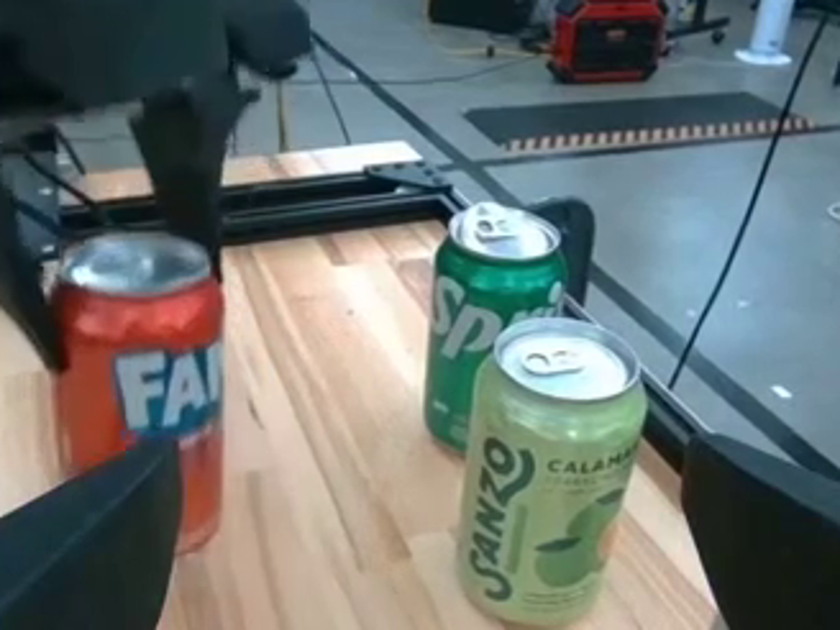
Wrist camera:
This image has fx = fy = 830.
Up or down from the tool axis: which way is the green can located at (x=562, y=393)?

For pointing at the green can located at (x=562, y=393), the required vertical shift in the gripper's own frame is down.

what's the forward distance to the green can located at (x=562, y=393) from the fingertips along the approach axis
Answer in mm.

Counting only the direction the gripper points, the green can located at (x=562, y=393) is ahead of the jaw tips by 173 mm.

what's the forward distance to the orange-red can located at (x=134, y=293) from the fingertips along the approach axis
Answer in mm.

Counting only the direction the gripper points, the orange-red can located at (x=134, y=293) is ahead of the jaw tips by 173 mm.

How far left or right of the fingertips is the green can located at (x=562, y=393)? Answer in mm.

Compared with the fingertips, the green can located at (x=562, y=393) sits off to the side by 59 mm to the right.

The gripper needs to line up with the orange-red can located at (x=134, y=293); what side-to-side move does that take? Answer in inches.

The left/right gap between the gripper fingers and the orange-red can located at (x=134, y=293) measures 3.5 in to the left.

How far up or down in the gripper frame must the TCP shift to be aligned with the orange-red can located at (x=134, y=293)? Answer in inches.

The gripper's vertical error to the orange-red can located at (x=134, y=293), expressed in its own frame, is 1.4 in down.

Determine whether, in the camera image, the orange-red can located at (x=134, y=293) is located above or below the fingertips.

The orange-red can located at (x=134, y=293) appears above the fingertips in the camera image.

